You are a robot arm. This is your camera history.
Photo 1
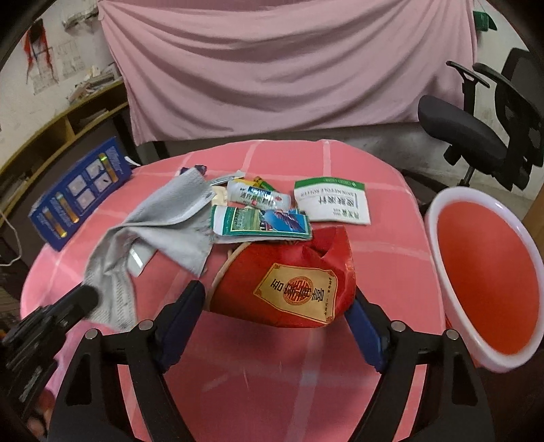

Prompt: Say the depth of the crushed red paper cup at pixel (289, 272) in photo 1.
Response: 3.7 inches

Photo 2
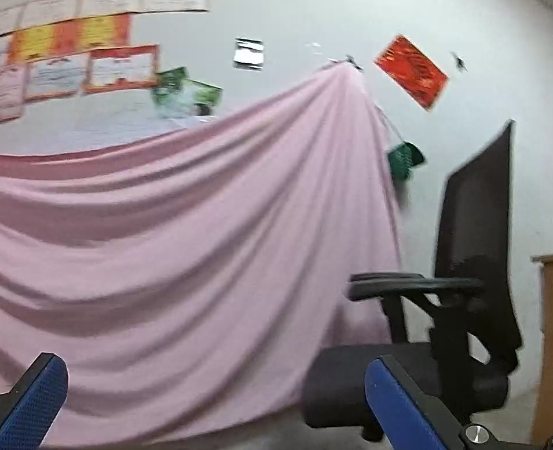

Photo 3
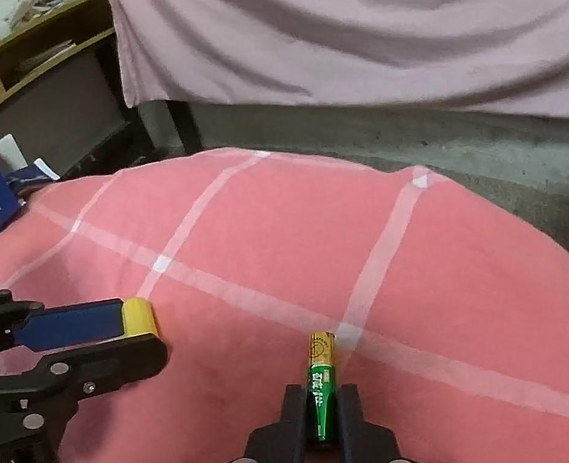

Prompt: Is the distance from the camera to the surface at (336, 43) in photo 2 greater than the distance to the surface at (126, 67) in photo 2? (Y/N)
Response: Y

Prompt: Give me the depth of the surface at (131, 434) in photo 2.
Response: 33.7 inches

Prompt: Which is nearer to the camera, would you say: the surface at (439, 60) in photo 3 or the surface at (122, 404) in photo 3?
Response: The surface at (122, 404) in photo 3

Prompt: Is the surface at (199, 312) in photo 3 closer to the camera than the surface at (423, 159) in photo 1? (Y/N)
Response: Y

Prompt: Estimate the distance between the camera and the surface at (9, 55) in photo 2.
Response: 41.0 inches

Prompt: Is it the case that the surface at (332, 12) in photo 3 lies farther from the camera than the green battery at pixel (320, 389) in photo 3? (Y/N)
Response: Y

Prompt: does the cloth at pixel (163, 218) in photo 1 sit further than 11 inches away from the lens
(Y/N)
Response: N

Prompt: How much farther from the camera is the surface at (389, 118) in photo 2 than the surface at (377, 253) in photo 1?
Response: 48.3 inches

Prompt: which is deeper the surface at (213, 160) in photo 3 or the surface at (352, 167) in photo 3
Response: The surface at (213, 160) in photo 3

